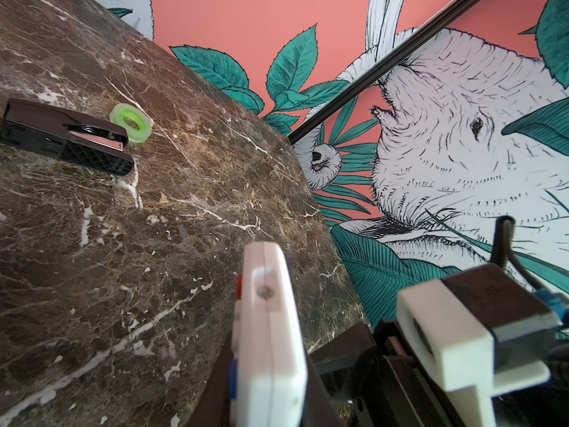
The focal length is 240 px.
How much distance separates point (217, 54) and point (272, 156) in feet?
0.911

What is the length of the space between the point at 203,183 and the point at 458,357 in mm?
360

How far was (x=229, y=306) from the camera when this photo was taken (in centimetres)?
31.7

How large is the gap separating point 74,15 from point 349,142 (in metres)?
0.776

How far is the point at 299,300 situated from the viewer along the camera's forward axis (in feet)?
1.539

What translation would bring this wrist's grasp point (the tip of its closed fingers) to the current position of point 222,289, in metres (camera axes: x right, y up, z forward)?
(-0.075, -0.048, 0.224)

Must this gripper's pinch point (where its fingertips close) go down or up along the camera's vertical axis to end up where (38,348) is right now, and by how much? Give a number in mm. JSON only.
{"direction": "down", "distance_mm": 41}

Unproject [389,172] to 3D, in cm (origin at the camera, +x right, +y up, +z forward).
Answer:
(33.2, 12.5, 80.1)

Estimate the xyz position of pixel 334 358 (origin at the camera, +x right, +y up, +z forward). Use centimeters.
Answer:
(3.2, -8.9, 16.5)

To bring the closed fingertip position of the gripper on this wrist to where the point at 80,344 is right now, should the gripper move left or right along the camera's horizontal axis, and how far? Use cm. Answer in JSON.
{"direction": "left", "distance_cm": 14.9}

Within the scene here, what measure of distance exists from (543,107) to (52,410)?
988 millimetres

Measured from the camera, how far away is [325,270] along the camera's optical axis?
633 mm

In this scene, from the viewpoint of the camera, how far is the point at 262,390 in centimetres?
5.2

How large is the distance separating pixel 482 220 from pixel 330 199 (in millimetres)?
413

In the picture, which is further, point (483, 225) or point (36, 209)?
point (483, 225)

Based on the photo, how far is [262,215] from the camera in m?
0.498

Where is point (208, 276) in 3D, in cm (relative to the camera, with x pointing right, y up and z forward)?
(-10.2, -7.7, 30.9)

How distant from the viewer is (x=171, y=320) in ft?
0.800

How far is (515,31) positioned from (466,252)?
55.4 cm

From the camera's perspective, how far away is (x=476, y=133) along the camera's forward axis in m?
0.700

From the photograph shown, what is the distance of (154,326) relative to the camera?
8.92 inches

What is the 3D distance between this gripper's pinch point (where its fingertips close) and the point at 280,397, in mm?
44

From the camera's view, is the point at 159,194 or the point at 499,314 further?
the point at 159,194

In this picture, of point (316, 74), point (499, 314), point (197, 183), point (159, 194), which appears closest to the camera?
point (499, 314)

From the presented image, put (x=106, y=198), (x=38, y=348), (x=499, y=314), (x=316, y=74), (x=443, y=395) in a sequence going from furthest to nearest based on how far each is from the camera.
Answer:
(x=316, y=74), (x=106, y=198), (x=38, y=348), (x=443, y=395), (x=499, y=314)

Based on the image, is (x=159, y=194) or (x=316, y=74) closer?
(x=159, y=194)

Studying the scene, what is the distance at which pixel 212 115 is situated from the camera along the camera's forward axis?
1.660ft
